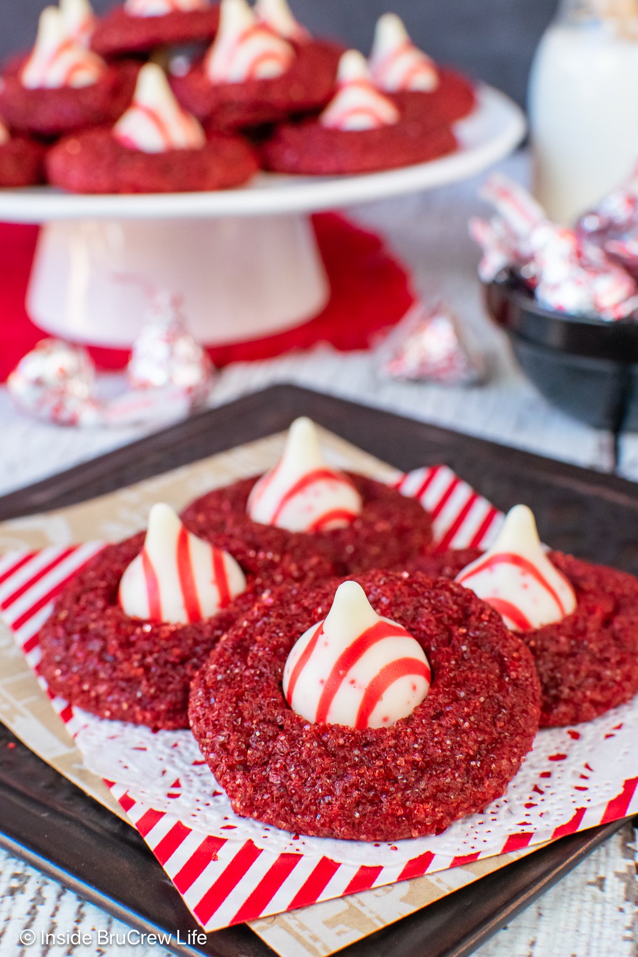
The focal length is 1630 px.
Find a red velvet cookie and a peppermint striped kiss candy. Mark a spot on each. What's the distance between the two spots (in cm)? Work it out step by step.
Red velvet cookie: pixel (380, 758), depth ≈ 26.4 cm
Peppermint striped kiss candy: pixel (356, 666), depth ≈ 26.8 cm
Gap in the image plane ≈ 1.5 cm
Depth gap = 26.8 − 26.4 = 0.4 cm
Distance = √(gap in the image plane² + depth gap²) = √(1.5² + 0.4²) = 1.6 cm
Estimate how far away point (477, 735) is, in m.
0.265
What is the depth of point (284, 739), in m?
0.266
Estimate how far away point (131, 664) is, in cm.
29.0
